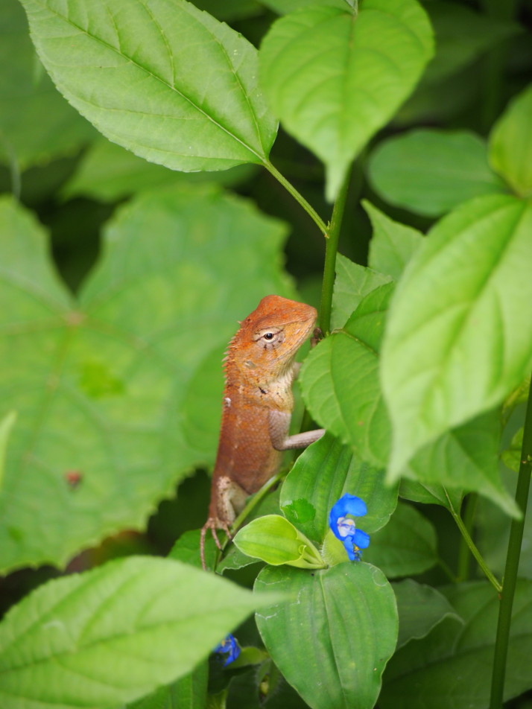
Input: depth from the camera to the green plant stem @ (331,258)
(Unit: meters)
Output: About 0.299m.
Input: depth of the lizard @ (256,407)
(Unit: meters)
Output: About 0.384m.
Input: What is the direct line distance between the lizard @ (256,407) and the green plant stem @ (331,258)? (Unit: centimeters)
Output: About 10.0cm.
